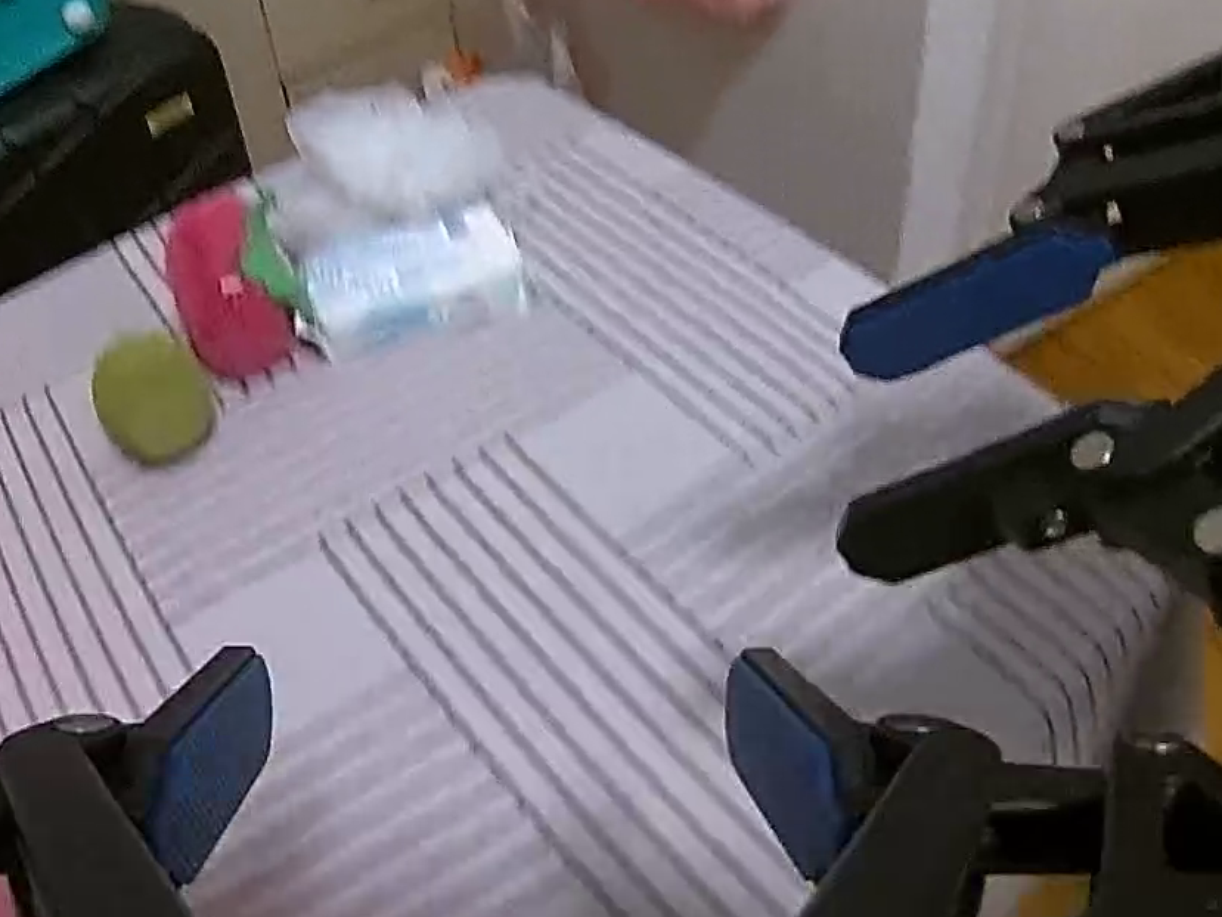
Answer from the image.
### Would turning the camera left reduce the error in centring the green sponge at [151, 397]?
yes

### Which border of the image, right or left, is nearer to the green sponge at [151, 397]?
left

